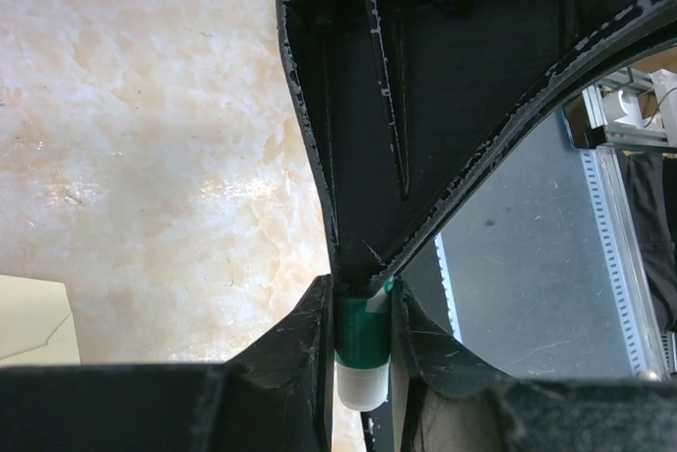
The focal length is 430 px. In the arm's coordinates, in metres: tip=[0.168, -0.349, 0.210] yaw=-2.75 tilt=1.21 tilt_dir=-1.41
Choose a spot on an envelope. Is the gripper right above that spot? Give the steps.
Envelope: at (17, 300)
Spot straight below the gripper: (220, 323)
Error right in the image ≈ -0.120 m
Error up in the image ≈ 0.007 m
Image right, in the arm's axes = (cos(yaw), sin(yaw)) = (cos(-2.75), sin(-2.75)) = (-0.924, -0.382)
Image up, in the arm's axes = (-sin(yaw), cos(yaw)) = (0.382, -0.924)
Move = error right × image right + error up × image up = -0.120 × (-0.924, -0.382) + 0.007 × (0.382, -0.924) = (0.114, 0.039) m
New position = tip + move = (0.168, -0.349) + (0.114, 0.039) = (0.282, -0.310) m
Distance to move = √(0.114² + 0.039²) = 0.120 m
Lined up (within 0.02 m)? 0.120 ≥ 0.02, so no
